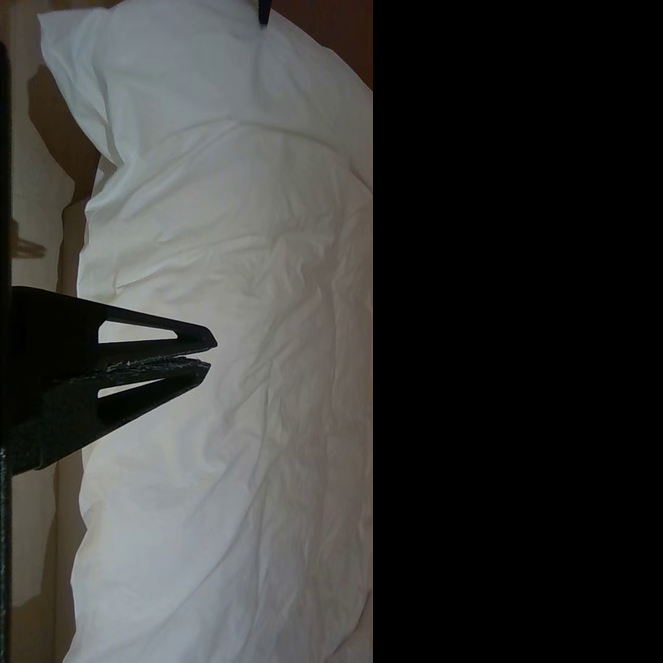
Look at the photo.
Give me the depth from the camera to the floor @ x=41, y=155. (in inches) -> Looks like 32.2 in.
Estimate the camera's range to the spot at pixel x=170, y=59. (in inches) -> I'd say 16.8 in.
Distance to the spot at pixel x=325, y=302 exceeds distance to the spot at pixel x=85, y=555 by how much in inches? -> The gap is 4.8 in.
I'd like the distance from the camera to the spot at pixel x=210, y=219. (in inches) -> I'd estimate 18.2 in.
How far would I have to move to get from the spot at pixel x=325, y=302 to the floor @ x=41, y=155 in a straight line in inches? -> Roughly 29.5 in.
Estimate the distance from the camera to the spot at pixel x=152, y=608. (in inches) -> It's roughly 17.7 in from the lens.
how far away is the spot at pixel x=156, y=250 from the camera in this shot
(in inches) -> I'd estimate 18.4 in.
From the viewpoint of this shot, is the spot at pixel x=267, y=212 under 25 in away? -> yes
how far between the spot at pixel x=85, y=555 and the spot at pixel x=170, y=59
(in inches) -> Just about 28.3 in.
